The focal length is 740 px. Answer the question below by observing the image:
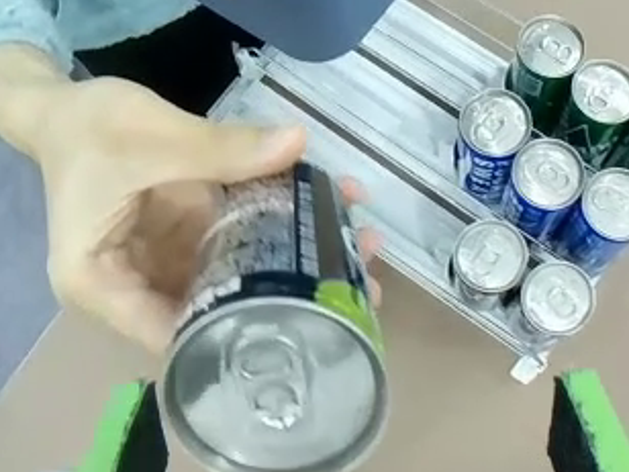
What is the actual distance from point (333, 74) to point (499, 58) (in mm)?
156

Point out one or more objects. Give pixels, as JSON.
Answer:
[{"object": "black Pepsi-logo aluminium can", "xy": [278, 358]}]

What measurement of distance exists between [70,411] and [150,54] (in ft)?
1.173

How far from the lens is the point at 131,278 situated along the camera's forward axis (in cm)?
26.2

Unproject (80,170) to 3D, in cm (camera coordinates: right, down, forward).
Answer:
(-8.3, -2.2, 25.3)

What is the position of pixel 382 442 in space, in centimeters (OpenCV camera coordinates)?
(5.6, 17.5, 60.3)

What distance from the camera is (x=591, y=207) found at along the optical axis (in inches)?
18.69

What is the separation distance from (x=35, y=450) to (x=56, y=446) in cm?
2.4

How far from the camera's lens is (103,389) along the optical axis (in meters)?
0.650

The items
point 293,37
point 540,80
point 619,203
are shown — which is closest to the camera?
point 293,37

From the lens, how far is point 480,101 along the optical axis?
0.510m

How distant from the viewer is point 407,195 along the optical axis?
2.100 feet

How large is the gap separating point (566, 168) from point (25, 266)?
4.774 ft

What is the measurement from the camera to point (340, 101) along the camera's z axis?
66.8 centimetres

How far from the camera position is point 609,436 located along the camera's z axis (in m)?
0.115

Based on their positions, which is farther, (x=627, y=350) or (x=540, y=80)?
(x=627, y=350)

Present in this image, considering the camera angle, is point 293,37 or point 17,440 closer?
point 293,37

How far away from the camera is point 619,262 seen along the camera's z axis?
60.4cm
